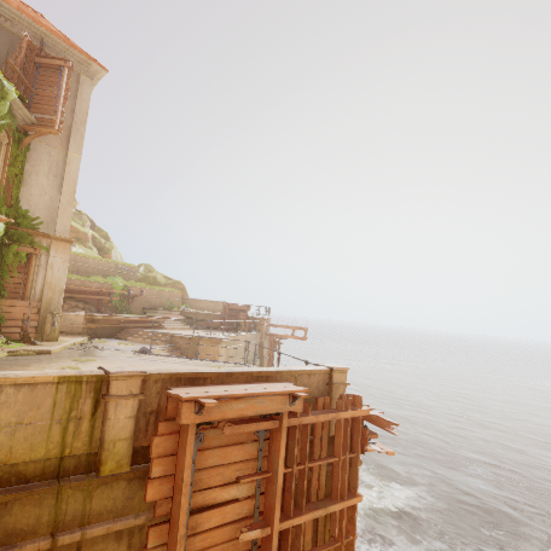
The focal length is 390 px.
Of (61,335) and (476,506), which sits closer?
(61,335)

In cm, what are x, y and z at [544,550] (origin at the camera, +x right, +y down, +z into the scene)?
(1241, 1282, 2049)

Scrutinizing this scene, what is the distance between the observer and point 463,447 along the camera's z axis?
36.5 m

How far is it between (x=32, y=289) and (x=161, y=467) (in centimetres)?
1261

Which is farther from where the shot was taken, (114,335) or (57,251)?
(114,335)

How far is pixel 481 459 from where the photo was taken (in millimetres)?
33778

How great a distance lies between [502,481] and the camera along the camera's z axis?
1161 inches

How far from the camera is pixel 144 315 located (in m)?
26.0

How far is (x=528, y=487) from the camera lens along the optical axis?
1143 inches

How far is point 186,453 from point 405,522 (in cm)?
1888

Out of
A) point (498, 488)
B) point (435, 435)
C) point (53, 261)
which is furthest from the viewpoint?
point (435, 435)

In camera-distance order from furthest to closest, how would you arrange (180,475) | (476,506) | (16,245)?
(476,506) → (16,245) → (180,475)

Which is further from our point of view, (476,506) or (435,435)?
(435,435)

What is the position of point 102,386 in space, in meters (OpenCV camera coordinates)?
(-2.68, 1.68, 5.76)

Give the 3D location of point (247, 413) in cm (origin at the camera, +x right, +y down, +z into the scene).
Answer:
(-54, 236, 679)

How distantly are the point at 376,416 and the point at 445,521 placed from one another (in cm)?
1636

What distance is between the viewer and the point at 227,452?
7.04 m

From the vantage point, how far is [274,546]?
24.2ft

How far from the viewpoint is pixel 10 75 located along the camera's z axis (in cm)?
1304

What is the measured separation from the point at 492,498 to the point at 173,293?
24.8 m

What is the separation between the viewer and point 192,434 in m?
6.23

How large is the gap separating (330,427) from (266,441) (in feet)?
6.80

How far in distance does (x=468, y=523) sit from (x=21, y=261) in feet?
84.2
